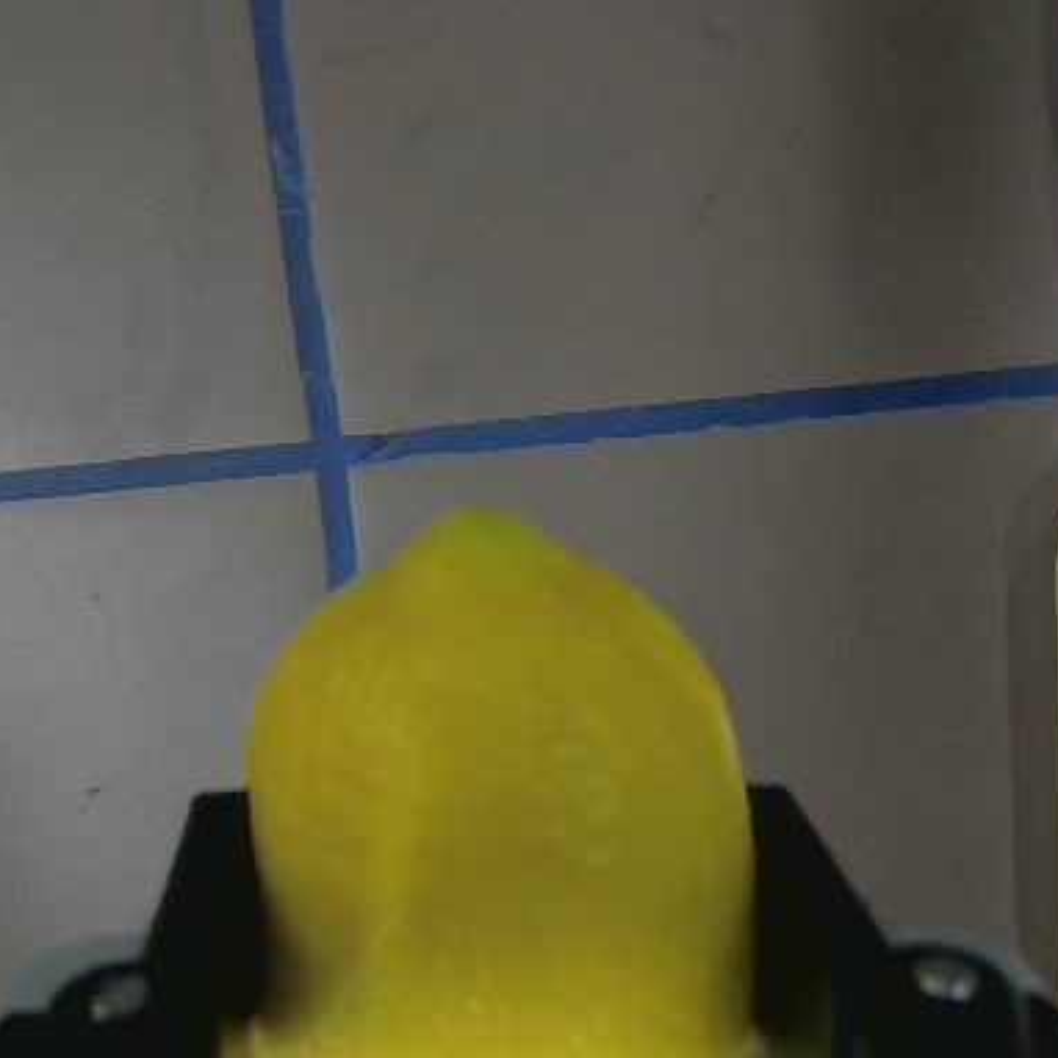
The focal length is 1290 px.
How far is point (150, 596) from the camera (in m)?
0.418
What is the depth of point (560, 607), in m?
0.145
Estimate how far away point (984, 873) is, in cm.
43.2
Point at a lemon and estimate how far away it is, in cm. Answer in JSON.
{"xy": [502, 823], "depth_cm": 13.0}
